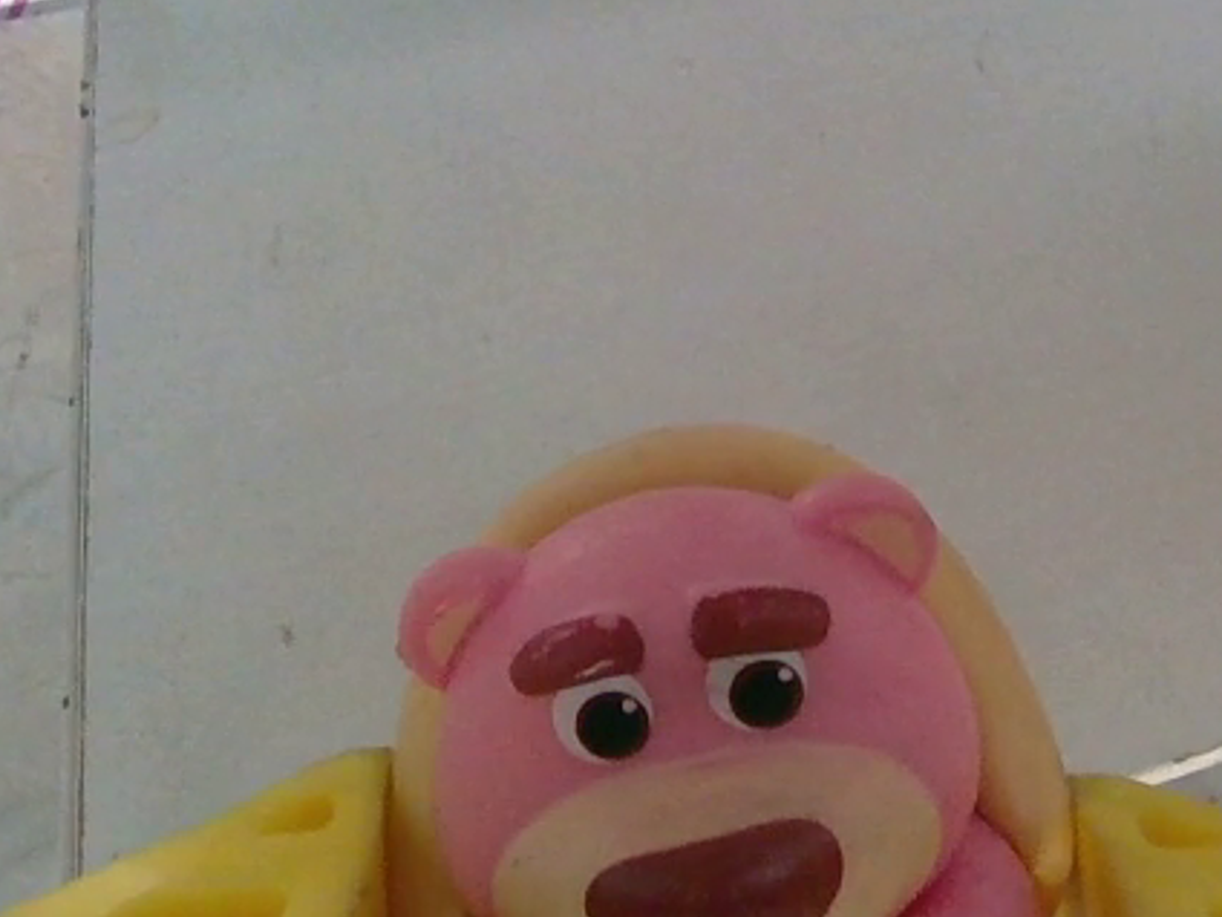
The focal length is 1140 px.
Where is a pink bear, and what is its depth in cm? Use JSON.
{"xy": [736, 878], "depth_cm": 6.4}
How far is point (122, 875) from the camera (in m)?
0.073
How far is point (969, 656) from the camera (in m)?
0.078
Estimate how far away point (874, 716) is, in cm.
6.9
